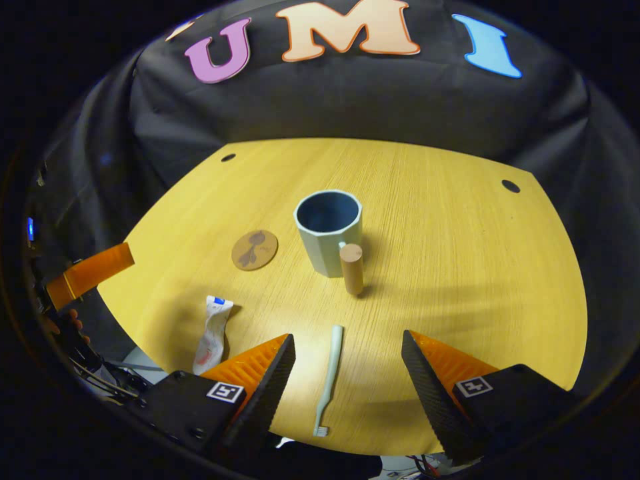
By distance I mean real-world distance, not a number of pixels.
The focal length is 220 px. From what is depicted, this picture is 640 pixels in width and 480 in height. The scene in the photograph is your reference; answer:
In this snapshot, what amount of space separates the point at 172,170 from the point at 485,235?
1.261m

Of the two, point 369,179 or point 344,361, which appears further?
point 369,179

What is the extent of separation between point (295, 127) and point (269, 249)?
0.534 metres

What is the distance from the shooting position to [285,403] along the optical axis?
0.571 ft

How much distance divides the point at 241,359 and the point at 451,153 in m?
0.694

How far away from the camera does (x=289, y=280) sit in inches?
11.55

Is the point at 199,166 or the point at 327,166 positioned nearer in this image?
the point at 327,166

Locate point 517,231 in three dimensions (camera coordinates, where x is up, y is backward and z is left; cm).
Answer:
(2.2, -27.1, -36.7)

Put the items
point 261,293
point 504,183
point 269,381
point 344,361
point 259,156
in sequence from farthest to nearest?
point 259,156 → point 504,183 → point 261,293 → point 344,361 → point 269,381

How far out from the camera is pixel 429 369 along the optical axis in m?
0.080

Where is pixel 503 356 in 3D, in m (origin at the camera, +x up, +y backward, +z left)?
(-0.167, -0.151, -0.222)

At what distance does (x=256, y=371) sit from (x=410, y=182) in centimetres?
44.5

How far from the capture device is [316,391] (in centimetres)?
18.2

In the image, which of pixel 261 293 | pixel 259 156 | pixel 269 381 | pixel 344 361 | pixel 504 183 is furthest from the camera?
pixel 259 156

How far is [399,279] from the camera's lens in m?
0.264

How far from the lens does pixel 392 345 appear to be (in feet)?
0.675

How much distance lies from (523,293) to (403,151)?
0.502 m

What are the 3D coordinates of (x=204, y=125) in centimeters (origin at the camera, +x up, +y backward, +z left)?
(52.8, -66.1, 49.4)

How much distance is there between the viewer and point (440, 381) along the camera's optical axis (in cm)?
6.7

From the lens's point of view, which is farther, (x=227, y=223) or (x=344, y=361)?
(x=227, y=223)

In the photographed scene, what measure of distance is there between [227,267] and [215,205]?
0.219 m

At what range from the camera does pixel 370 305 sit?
0.247m

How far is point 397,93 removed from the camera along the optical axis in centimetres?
42.9
